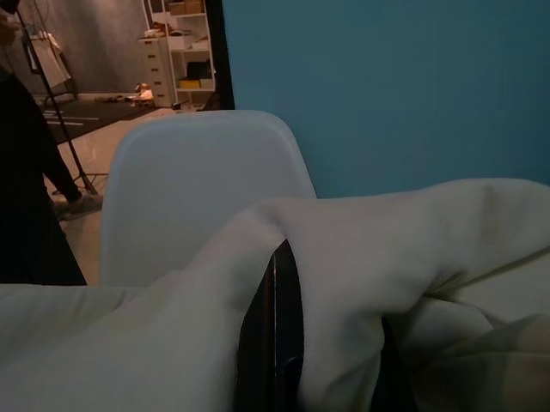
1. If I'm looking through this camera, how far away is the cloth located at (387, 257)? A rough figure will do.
72 millimeters
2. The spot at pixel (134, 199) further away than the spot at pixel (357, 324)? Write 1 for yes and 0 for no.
1
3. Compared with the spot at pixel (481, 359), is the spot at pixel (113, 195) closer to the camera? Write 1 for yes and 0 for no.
0
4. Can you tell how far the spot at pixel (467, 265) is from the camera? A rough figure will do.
85 millimeters
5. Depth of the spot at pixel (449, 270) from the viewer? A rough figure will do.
82 millimeters
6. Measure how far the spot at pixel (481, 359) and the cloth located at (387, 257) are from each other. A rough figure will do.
37 millimeters
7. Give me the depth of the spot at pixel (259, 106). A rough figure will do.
466 millimeters
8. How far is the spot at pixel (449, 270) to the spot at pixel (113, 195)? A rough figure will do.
483 millimeters
